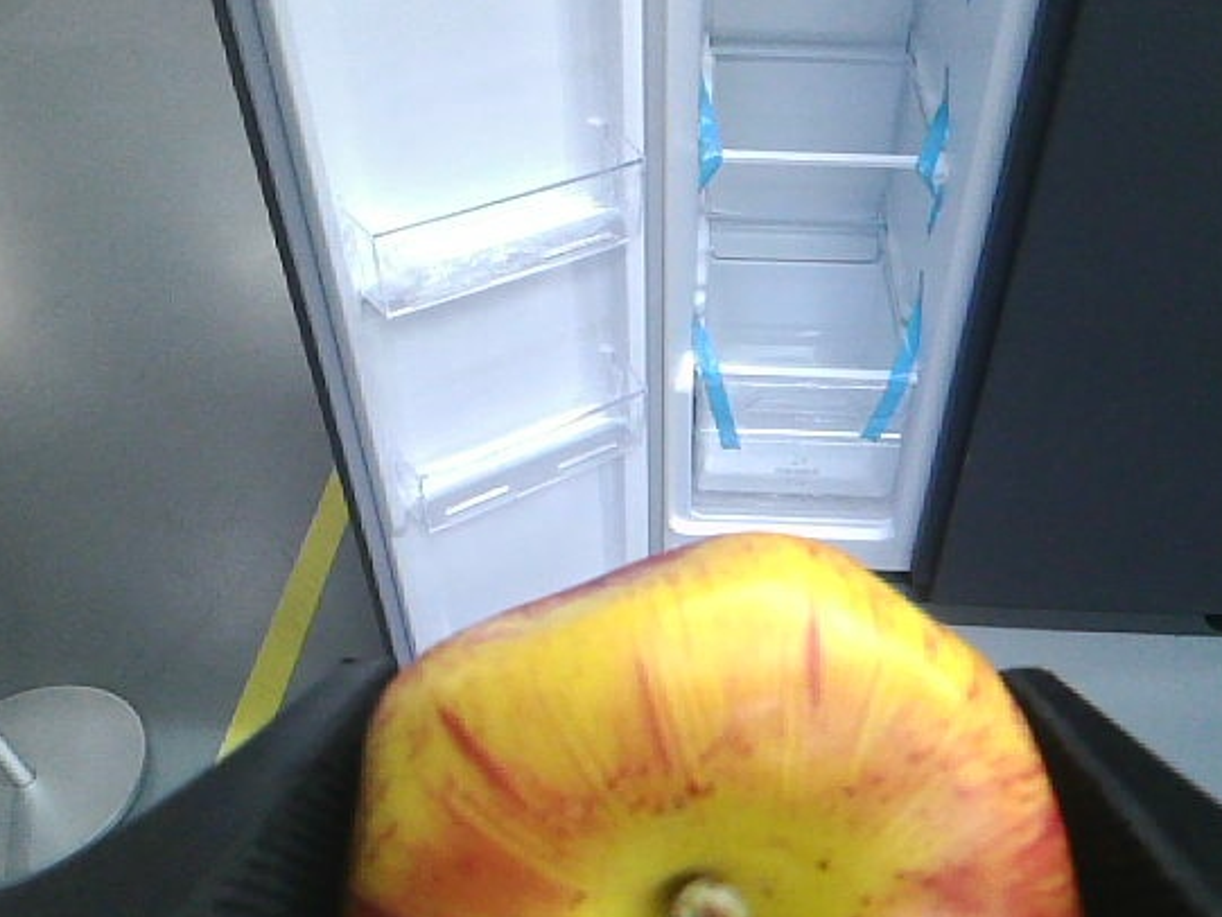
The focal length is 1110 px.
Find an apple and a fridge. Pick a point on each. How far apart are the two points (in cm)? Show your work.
Apple: at (717, 796), depth ≈ 9.0 cm
Fridge: at (631, 224), depth ≈ 109.6 cm
Gap across the image ≈ 27.4 cm
Depth gap = 109.6 - 9.0 = 100.6 cm
Total distance = √(gap across the image² + depth gap²) = √(27.4² + 100.6²) = 104.3 cm
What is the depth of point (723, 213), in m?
1.74
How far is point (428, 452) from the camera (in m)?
1.16
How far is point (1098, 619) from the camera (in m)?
1.61
